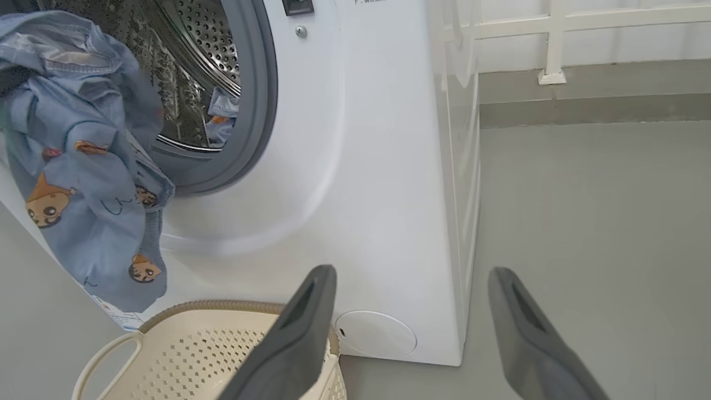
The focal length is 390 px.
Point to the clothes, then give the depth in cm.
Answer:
(86, 167), 31.1 cm

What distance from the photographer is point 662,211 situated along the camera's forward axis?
2.030 feet

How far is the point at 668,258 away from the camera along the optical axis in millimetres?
544

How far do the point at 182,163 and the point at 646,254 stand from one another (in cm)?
68.1

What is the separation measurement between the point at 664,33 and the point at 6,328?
1.622 m

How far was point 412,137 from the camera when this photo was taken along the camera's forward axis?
301 mm

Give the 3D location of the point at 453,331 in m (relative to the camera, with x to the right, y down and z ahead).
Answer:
(0.117, 0.156, 0.442)

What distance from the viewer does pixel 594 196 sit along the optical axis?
0.695 m

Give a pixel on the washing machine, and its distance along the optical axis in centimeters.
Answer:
[368, 167], 33.0 centimeters

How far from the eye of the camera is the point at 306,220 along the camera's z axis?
1.288 feet

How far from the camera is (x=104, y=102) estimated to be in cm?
32.5

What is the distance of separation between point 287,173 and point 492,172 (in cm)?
58.4

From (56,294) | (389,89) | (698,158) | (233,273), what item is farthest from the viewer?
(56,294)

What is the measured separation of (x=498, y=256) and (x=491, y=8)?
0.634m

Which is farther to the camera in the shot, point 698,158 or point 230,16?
point 698,158

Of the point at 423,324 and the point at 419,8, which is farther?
the point at 423,324

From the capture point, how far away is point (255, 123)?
360 millimetres

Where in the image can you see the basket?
(104, 359)

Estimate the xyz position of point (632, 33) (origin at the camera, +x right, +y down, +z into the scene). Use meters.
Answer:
(0.699, -0.424, 0.892)

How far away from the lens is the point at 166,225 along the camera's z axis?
0.499 m
